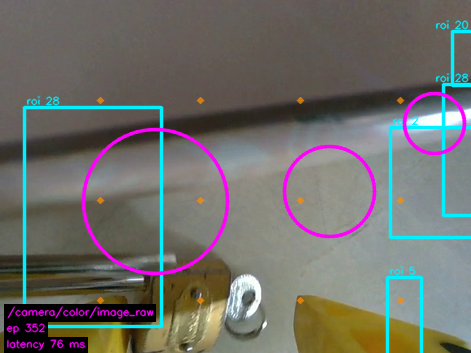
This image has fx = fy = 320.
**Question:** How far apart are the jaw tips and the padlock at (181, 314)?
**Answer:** About 1.1 cm from the padlock at (181, 314).

